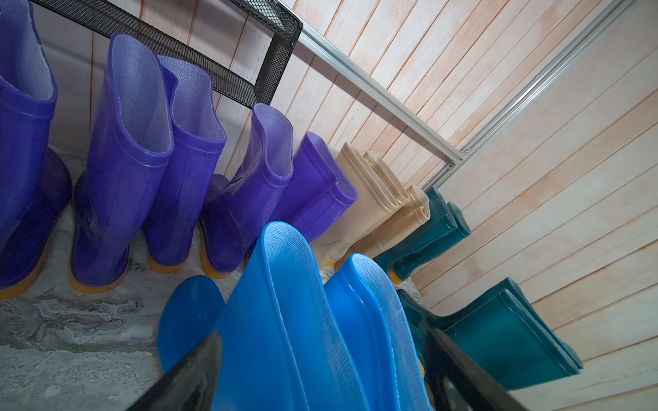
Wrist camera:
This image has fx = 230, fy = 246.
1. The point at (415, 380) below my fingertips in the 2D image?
yes
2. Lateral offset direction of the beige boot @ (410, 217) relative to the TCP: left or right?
right
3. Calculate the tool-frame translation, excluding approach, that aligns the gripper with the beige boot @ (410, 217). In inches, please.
right: 7.1 / down: 5.6
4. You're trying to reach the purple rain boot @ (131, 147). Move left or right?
left
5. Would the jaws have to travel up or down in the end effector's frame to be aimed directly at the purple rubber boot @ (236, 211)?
down
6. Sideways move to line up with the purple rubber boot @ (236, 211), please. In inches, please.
left: 4.8
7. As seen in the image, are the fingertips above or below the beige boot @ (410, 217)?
below
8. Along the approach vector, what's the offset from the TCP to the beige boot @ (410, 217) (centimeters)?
35.8
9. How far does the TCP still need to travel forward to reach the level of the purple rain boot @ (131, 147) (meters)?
0.109
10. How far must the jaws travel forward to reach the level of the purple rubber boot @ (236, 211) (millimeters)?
225
